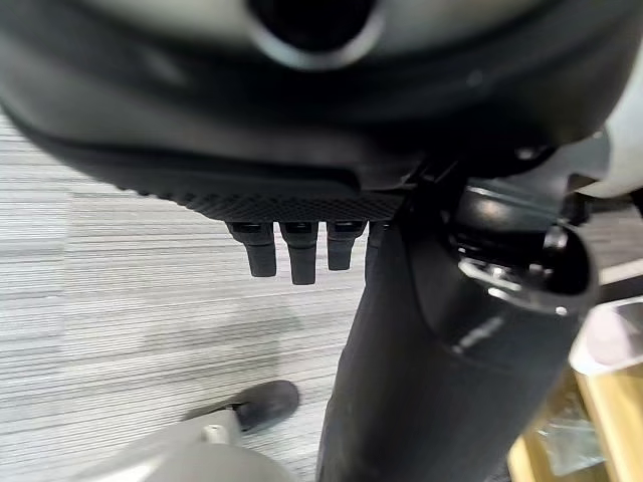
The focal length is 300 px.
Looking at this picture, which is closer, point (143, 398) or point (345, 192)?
point (345, 192)

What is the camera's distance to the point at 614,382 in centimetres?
39.9

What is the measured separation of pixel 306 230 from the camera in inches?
5.02

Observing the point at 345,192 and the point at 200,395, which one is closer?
the point at 345,192

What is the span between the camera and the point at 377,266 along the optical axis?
0.243 ft

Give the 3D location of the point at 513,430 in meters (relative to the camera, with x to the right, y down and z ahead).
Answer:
(0.038, 0.038, 0.065)

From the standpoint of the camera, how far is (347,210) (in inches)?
3.29

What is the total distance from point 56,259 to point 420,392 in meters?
0.656

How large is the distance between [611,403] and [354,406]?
502 mm

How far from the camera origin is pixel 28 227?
502mm

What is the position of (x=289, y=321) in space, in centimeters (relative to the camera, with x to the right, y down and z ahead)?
(-8.9, 12.8, 56.9)

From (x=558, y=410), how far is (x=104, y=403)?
28.76 inches

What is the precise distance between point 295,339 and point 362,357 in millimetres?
517

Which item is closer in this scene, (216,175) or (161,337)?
(216,175)

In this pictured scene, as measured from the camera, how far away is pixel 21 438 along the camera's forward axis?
1.482 feet

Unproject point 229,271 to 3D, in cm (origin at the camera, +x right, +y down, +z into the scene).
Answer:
(-19.8, 3.3, 55.8)

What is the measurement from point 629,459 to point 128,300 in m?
0.762

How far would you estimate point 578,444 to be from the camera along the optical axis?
45.1 cm

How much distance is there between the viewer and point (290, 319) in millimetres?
570

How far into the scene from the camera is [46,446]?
458 millimetres

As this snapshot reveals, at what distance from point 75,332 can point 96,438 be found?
171 millimetres
